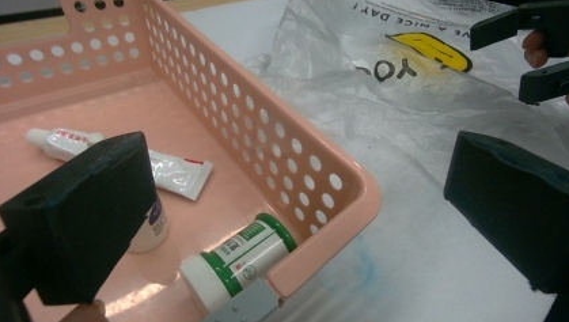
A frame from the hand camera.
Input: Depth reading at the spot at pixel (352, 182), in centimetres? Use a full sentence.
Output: From the viewpoint of this photo, the spot at pixel (352, 182) is 13.8 cm away.
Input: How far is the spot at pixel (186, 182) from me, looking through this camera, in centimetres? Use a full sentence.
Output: The depth at the spot at pixel (186, 182) is 21.2 cm.
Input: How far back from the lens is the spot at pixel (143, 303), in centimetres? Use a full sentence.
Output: Along the camera's viewing axis, the spot at pixel (143, 303) is 16.4 cm out.
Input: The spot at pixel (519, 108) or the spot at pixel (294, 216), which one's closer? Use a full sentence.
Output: Of the spot at pixel (294, 216) and the spot at pixel (519, 108), the camera is closer to the spot at pixel (294, 216).
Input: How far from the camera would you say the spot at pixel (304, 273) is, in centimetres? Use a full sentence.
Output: The picture puts the spot at pixel (304, 273) at a depth of 10.2 cm.
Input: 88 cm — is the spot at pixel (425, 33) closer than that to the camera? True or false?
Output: True.
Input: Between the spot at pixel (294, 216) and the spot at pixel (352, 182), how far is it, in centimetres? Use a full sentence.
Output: The distance of the spot at pixel (352, 182) from the spot at pixel (294, 216) is about 6.7 cm.
